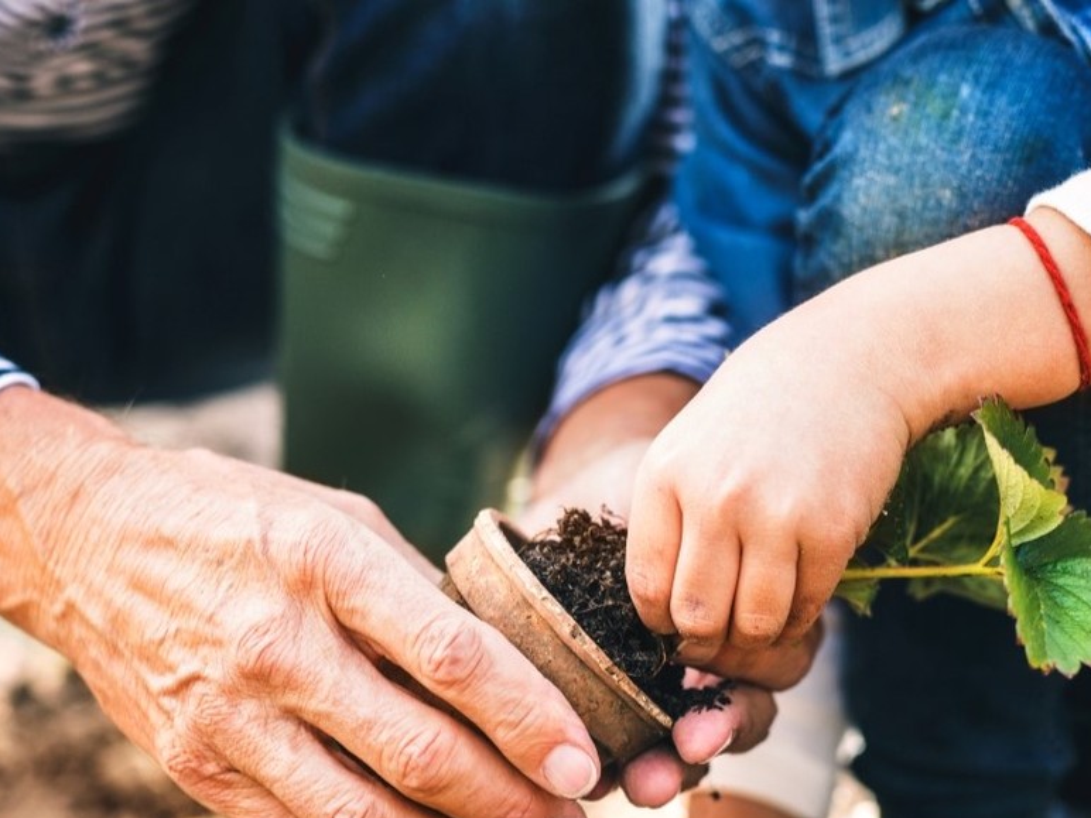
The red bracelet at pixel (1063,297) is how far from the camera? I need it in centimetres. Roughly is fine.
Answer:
Roughly 53 cm from the viewpoint.
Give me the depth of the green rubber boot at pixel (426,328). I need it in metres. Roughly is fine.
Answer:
It's about 0.78 m away.
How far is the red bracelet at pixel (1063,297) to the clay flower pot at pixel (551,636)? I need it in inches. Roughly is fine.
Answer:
Approximately 6 in.
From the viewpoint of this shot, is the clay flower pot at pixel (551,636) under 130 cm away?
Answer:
Yes
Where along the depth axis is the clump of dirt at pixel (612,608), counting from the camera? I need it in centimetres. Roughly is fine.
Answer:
Its depth is about 55 cm.
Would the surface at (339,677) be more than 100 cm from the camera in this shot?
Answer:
No
